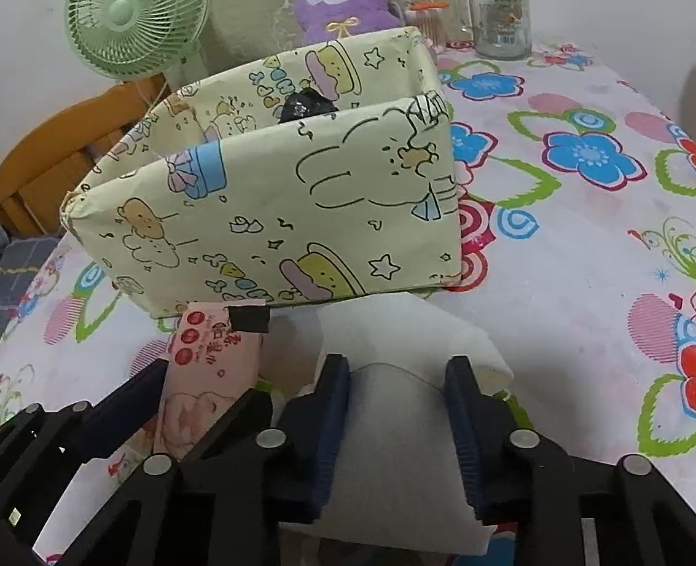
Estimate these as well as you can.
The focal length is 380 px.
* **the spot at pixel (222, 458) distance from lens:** 7.4 cm
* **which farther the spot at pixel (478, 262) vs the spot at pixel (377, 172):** The spot at pixel (478, 262)
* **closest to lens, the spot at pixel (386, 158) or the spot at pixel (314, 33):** The spot at pixel (386, 158)
